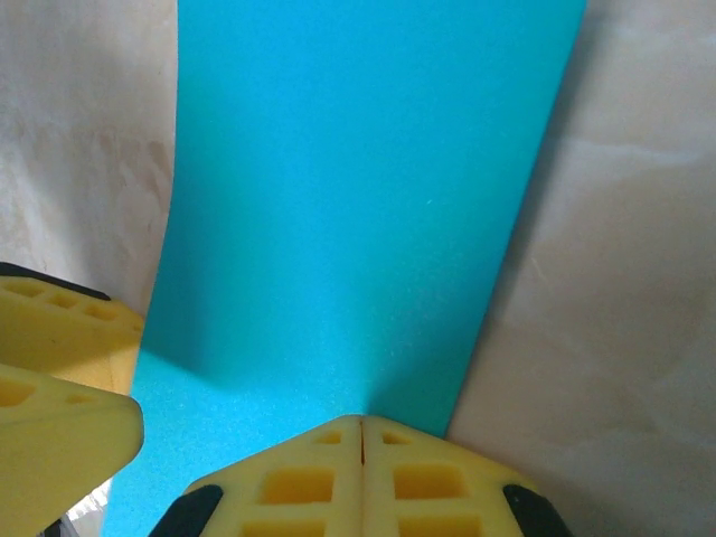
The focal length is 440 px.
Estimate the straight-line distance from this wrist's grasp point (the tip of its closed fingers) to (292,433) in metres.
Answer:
0.02

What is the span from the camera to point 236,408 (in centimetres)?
11.7

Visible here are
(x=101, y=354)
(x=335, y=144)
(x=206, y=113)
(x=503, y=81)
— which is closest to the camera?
(x=503, y=81)

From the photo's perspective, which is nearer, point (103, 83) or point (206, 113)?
point (206, 113)

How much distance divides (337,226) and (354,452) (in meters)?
0.04

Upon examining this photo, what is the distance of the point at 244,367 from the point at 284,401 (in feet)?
0.05

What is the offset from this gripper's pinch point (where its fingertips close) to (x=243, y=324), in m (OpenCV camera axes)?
(-0.029, -0.022, 0.017)

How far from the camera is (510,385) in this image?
2.79 inches

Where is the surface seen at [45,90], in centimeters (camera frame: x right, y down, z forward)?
(-12.6, -7.4, 17.5)

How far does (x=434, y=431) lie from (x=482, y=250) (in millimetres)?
36

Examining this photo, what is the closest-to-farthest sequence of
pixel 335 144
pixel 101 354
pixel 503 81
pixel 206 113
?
pixel 503 81 → pixel 335 144 → pixel 206 113 → pixel 101 354

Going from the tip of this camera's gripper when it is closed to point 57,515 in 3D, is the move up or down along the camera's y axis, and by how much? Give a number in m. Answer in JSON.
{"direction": "down", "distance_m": 0.017}

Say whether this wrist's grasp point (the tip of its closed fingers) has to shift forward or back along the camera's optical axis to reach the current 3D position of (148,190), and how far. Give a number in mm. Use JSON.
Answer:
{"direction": "forward", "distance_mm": 43}

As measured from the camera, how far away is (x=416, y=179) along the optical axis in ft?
0.24

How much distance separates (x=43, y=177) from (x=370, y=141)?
19.0 centimetres

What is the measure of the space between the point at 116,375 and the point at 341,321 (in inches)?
3.72

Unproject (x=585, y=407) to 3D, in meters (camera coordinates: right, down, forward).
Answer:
(0.033, 0.020, 0.064)

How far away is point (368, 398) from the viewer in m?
0.09

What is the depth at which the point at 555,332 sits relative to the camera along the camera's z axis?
0.07 m

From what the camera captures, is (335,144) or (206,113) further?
(206,113)

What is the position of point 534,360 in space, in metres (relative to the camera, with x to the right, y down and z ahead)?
(0.027, 0.013, 0.067)

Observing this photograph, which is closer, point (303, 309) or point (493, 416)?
point (493, 416)

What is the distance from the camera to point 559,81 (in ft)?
0.19

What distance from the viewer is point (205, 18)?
0.10m

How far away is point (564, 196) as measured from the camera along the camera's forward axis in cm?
6.0

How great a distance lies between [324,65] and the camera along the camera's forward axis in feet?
0.27

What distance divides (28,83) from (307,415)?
192mm
